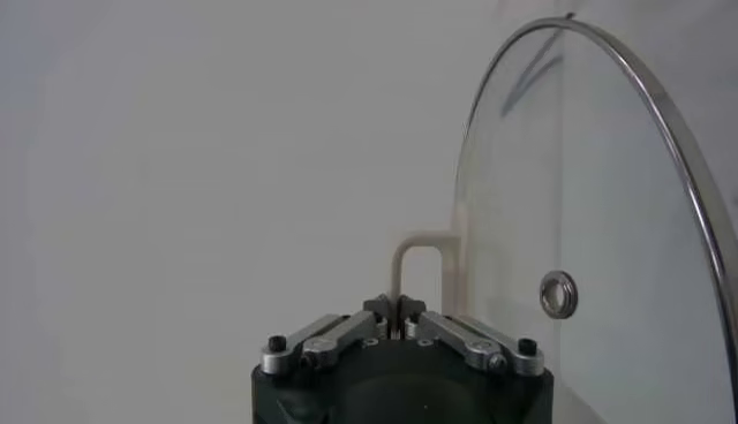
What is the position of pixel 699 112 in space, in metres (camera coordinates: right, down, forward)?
(0.272, -0.087, 0.310)

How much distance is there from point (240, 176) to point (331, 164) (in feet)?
0.436

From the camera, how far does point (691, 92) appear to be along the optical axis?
0.318 meters

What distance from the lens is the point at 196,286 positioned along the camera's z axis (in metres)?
0.549

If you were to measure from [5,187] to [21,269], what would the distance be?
125mm

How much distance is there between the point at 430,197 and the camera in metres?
0.542

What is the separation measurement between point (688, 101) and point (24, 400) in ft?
2.972

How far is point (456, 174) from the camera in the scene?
1.769 feet

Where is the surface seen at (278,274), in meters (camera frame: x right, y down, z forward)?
(-0.130, 0.081, 0.545)

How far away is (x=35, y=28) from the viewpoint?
555 mm

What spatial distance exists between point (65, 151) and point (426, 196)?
53.7 cm

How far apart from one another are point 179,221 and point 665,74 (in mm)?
602

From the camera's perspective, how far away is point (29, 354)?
56.6 cm

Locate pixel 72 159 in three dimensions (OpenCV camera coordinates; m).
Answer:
(-0.441, -0.087, 0.559)

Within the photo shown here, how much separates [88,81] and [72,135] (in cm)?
8.3

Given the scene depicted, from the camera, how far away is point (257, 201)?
21.53 inches

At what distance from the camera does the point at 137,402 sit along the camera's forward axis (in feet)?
1.813

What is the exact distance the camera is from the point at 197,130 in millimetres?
550
